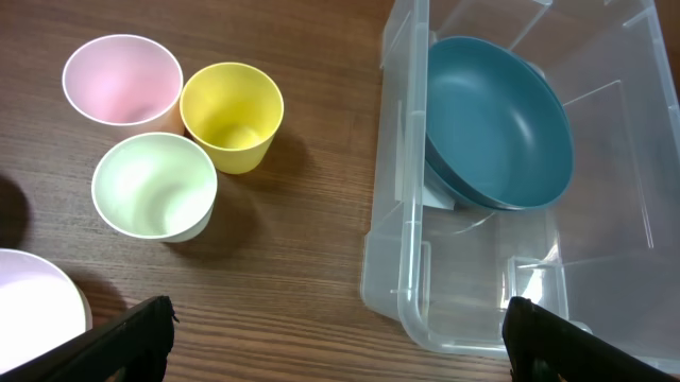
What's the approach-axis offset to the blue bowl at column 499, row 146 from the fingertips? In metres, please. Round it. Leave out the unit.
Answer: 0.32
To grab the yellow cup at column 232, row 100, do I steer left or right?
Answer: left
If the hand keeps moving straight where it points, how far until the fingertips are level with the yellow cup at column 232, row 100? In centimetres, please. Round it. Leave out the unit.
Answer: 24
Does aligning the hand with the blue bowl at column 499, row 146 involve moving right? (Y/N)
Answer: Y
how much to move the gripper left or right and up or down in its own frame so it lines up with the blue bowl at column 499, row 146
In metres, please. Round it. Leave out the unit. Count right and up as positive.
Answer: 0.19, -0.06
